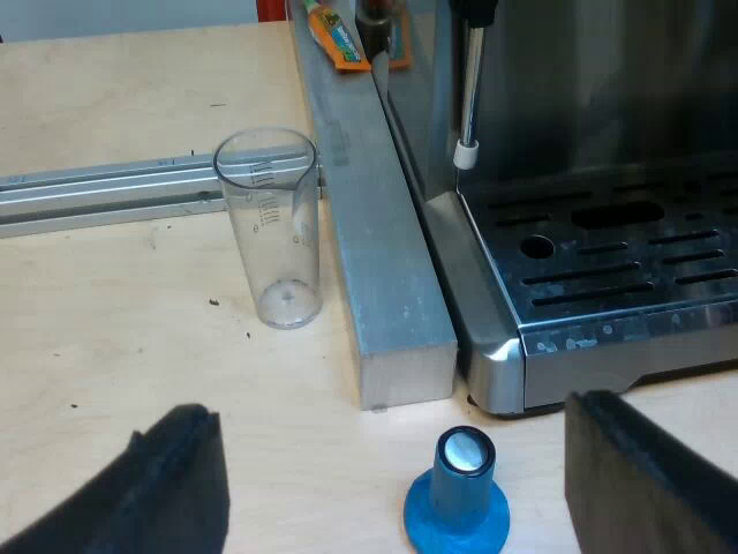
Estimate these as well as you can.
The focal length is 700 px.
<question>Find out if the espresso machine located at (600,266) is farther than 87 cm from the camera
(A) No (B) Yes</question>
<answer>A</answer>
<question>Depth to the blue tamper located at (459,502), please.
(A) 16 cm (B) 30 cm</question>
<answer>B</answer>
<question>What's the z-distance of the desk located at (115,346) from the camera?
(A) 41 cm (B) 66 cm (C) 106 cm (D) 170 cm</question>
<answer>A</answer>
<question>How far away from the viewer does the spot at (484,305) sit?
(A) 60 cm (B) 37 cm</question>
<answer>B</answer>
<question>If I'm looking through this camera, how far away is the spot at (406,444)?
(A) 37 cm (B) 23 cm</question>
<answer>A</answer>
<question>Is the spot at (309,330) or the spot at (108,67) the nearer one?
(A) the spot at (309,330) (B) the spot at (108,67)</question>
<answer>A</answer>
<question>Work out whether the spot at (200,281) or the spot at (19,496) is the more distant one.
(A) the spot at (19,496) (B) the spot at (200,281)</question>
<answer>B</answer>
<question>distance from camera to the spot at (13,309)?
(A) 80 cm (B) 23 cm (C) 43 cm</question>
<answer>C</answer>
